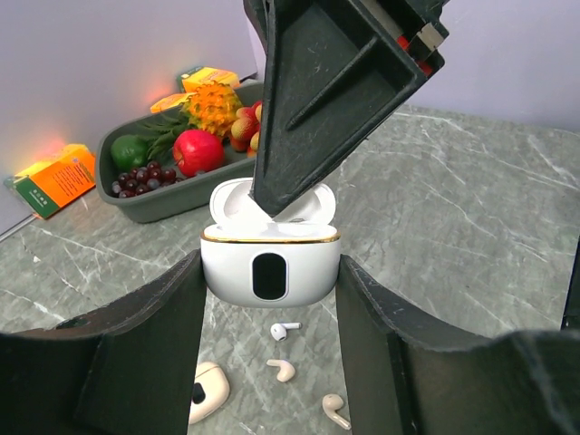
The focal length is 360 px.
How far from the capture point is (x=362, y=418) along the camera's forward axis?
93 millimetres

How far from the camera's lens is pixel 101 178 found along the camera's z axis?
52.9cm

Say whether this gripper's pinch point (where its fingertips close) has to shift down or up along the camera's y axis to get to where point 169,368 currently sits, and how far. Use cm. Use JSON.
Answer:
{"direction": "down", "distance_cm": 2.3}

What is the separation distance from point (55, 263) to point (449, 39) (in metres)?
0.72

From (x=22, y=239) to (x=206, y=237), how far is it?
0.57m

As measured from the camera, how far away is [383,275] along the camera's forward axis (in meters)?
0.41

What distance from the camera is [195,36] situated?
754mm

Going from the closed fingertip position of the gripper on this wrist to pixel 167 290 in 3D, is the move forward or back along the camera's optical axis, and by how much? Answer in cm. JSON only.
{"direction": "back", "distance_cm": 4.9}

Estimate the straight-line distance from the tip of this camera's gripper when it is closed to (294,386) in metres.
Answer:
0.23

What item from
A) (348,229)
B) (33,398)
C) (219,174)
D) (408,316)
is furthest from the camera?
(219,174)

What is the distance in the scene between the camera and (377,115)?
13.6 centimetres

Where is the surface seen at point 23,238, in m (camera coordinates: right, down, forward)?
(-0.418, 0.030, 0.552)

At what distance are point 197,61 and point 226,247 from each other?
772mm

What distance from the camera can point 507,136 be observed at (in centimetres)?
56.0

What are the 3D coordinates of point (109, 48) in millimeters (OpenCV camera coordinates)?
(-325, -310, 635)

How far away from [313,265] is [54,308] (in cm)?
44.6

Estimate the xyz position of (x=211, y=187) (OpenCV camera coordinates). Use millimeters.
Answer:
(-112, -47, 513)

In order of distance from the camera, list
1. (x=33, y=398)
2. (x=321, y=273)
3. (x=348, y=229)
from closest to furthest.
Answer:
(x=33, y=398), (x=321, y=273), (x=348, y=229)

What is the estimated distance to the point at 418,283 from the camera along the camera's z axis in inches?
15.46

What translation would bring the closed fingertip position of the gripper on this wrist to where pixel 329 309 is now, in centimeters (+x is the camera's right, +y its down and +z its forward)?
(5.0, 8.0, 23.6)

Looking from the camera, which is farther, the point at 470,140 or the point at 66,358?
the point at 470,140

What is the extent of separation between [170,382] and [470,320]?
339 millimetres

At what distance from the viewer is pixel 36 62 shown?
55.5 cm

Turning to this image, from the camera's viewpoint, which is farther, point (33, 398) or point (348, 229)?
point (348, 229)

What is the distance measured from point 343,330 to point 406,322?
0.05 metres

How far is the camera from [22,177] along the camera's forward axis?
0.56 m
